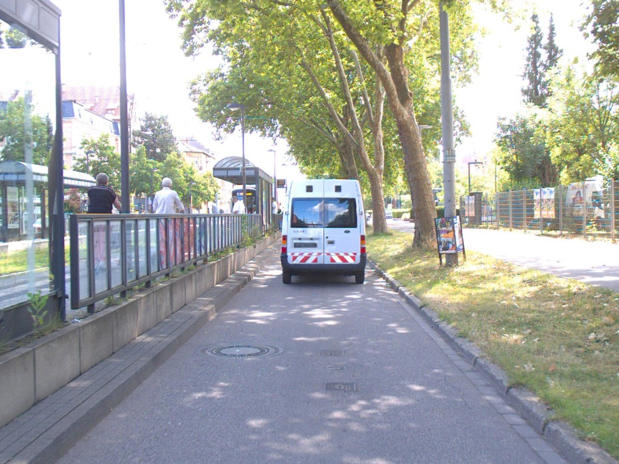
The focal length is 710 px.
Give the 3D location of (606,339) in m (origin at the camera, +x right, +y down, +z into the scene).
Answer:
(3.32, 1.14, 7.83)

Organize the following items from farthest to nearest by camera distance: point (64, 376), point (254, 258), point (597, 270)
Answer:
point (254, 258) > point (597, 270) > point (64, 376)

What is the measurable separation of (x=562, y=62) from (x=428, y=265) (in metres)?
17.6

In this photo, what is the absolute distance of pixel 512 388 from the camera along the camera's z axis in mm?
6316

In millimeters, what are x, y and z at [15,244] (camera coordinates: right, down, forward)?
(-10585, 429, 25755)

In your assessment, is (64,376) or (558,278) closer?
(64,376)

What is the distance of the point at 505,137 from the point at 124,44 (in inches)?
1403

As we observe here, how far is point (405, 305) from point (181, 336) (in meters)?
4.93

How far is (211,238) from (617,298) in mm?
8067

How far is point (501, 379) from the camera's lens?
6.55m

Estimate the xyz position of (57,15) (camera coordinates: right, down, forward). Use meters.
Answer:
(-2.28, -1.87, 6.40)

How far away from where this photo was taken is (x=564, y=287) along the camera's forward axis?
1191 centimetres

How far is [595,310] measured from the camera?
961cm

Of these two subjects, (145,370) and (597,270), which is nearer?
(145,370)

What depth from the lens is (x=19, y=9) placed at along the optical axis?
218 inches

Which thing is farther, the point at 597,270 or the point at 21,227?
the point at 21,227

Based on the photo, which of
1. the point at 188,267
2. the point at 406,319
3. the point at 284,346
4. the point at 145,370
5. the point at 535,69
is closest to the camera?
the point at 145,370

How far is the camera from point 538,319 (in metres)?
9.46

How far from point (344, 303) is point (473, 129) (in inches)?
1530

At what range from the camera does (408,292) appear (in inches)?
534

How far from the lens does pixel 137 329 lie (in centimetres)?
816

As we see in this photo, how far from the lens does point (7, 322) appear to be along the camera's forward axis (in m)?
5.36

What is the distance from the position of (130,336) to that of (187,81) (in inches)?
1604
